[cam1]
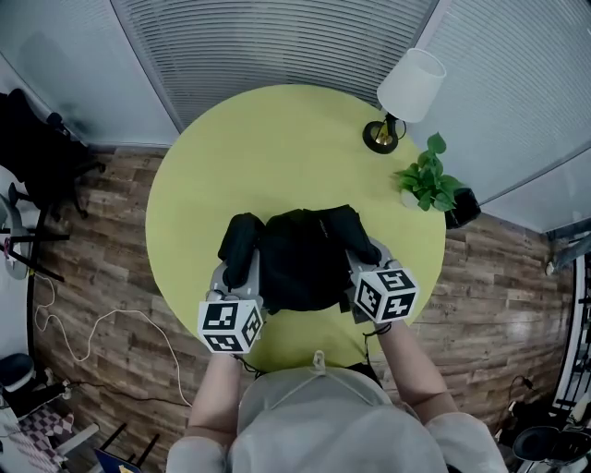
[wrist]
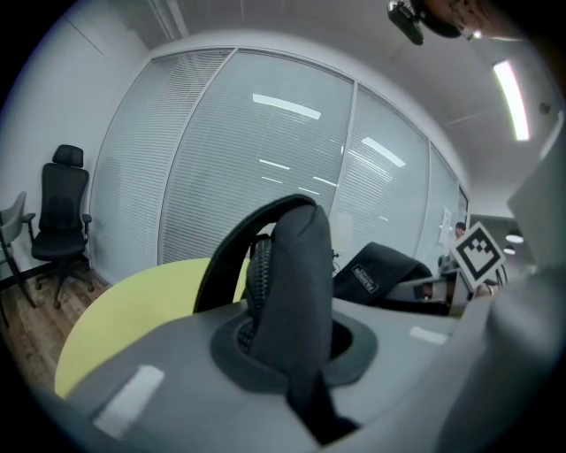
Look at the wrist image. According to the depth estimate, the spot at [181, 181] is 695 millimetres from the camera.
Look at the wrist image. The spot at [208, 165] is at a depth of 711 millimetres.
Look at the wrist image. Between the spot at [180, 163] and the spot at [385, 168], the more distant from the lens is the spot at [385, 168].
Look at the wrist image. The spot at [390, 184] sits 901 millimetres from the camera.
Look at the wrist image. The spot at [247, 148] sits 734 millimetres from the camera.
